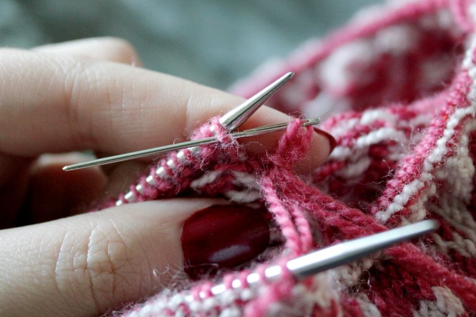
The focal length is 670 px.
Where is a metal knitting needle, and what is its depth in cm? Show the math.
Position in the image: (185, 145)
Endpoints: (62, 168), (319, 119)
Size in pixels = √((319 − 62)² + (168 − 119)²) = 262 px
Physical size ≈ 5.2 cm
Depth = focal length × physical size ÷ size in pixels = 670 × 5.2 ÷ 262 = 13.3 cm
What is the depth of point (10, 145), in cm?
15.4
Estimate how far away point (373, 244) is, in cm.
11.5
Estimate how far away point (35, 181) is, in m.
0.18
